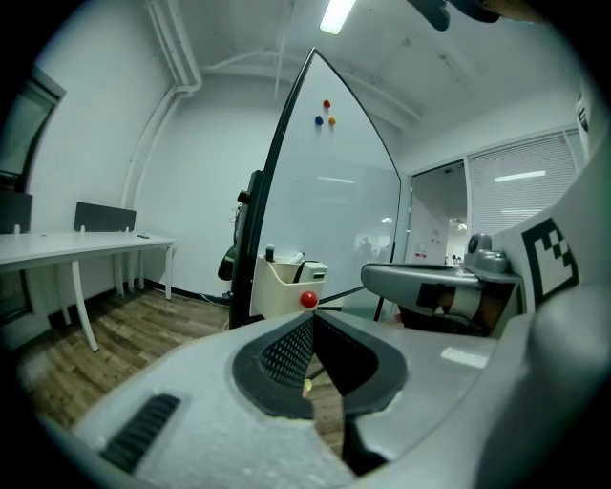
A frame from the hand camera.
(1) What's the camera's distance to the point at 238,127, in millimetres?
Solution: Approximately 1514 mm.
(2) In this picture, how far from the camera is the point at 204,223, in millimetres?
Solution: Approximately 1537 mm.
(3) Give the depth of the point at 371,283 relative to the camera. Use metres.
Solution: Approximately 0.105 m.
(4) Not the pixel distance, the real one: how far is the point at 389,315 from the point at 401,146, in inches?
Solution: Approximately 118.4 in.
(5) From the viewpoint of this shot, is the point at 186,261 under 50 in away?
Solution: Nope.
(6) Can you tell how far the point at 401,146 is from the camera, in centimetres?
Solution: Approximately 209.4 cm.
